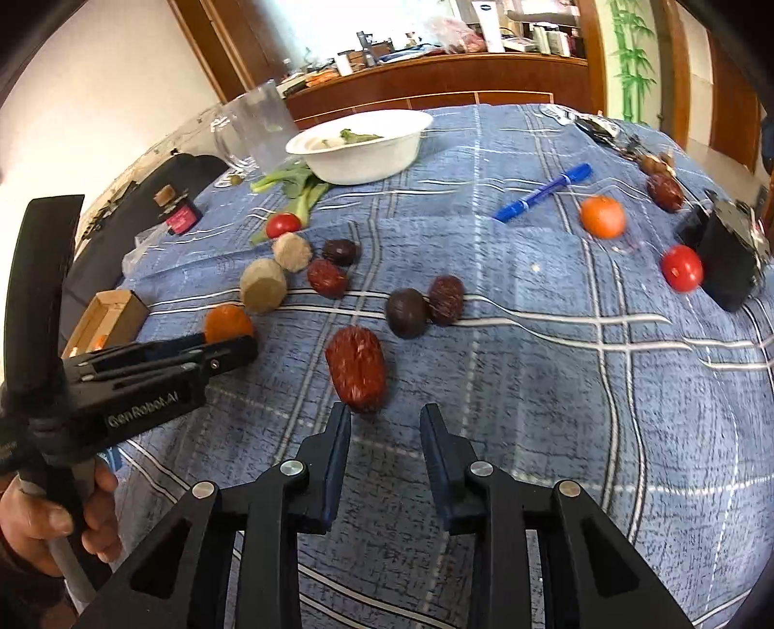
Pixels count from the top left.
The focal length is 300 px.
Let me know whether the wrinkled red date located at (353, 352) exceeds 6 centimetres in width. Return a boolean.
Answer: False
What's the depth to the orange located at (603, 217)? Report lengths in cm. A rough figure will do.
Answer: 14
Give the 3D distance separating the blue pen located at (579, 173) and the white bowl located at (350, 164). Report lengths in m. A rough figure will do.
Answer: 0.21
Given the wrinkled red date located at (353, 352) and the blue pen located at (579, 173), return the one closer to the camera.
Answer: wrinkled red date
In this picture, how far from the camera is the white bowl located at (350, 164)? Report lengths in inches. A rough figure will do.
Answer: 9
